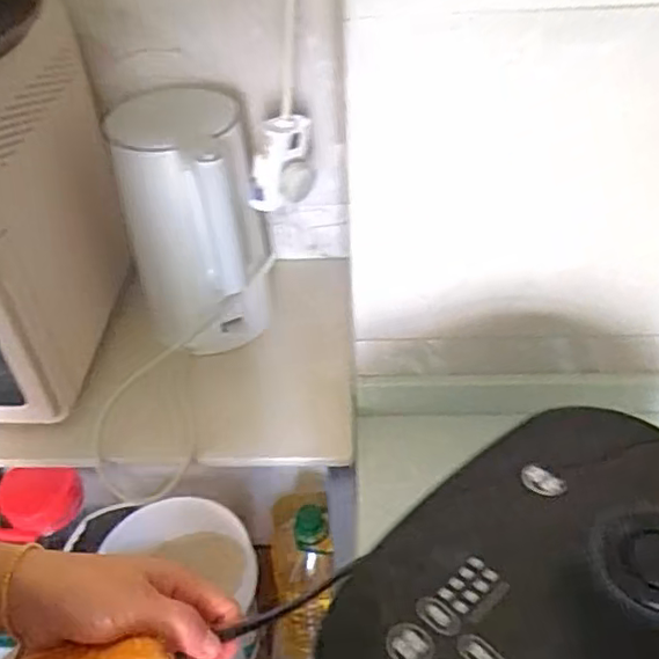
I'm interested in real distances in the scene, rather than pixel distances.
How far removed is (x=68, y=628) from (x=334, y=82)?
24.78 inches

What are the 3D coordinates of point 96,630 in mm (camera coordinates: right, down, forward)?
(-118, 153, 345)

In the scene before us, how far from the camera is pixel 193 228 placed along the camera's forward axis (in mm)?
707

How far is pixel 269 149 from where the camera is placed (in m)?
0.668

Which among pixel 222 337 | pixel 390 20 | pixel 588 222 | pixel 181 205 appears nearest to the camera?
pixel 390 20

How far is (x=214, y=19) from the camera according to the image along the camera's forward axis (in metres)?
0.807

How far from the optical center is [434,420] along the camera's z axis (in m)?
0.721

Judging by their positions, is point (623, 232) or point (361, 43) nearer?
point (361, 43)

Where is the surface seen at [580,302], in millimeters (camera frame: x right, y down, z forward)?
(233, -24, 643)

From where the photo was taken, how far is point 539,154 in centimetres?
54.9

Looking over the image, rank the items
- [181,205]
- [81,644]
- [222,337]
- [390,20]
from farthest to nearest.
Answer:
[222,337]
[181,205]
[390,20]
[81,644]

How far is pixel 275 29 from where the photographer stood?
0.838 m

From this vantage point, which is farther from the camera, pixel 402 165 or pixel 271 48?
pixel 271 48

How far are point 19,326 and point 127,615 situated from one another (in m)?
0.367

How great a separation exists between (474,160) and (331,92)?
28.7cm

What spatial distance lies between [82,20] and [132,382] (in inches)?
15.28

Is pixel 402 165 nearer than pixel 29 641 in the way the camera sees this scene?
No

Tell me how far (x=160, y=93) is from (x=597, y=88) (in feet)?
1.519

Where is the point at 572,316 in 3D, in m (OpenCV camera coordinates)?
(0.229, -0.012, 0.654)

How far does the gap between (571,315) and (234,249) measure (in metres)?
0.337

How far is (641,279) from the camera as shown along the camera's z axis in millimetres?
623

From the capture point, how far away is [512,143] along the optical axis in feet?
1.791

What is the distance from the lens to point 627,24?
0.469 meters
